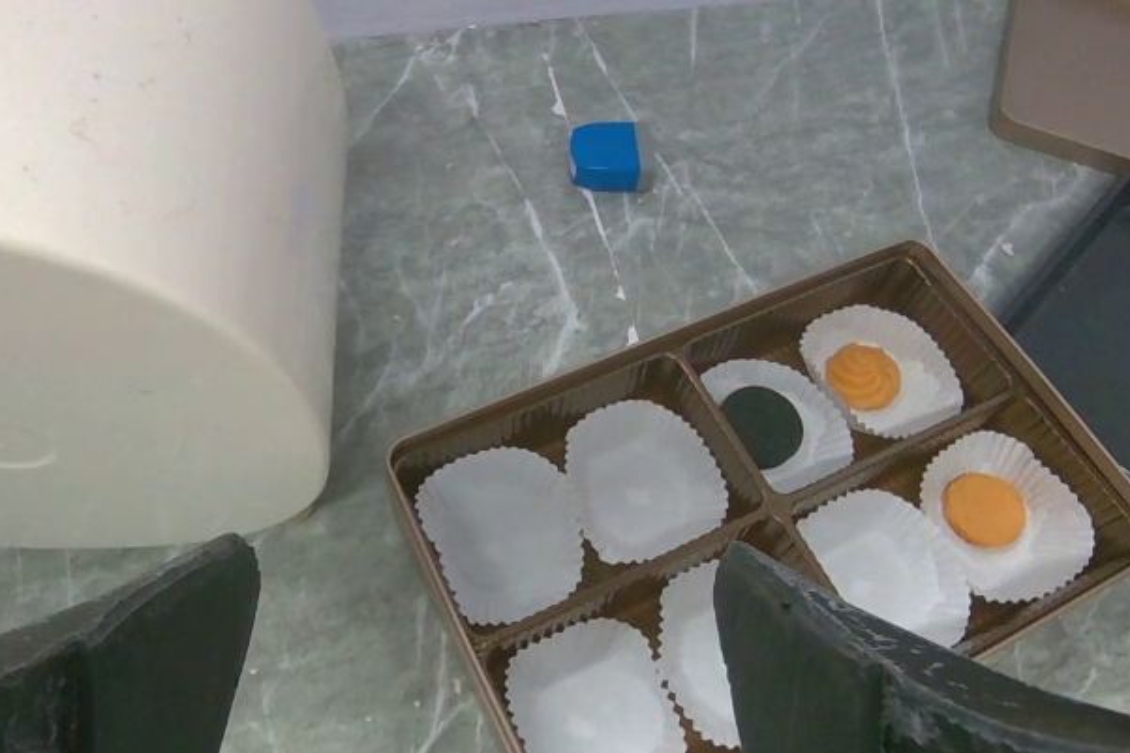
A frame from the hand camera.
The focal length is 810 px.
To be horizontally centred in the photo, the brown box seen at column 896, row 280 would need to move left.
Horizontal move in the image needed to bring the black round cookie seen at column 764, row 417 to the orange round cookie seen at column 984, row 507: right.
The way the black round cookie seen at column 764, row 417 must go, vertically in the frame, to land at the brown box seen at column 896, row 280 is up.
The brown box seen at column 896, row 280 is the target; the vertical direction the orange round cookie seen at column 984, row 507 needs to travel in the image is up.
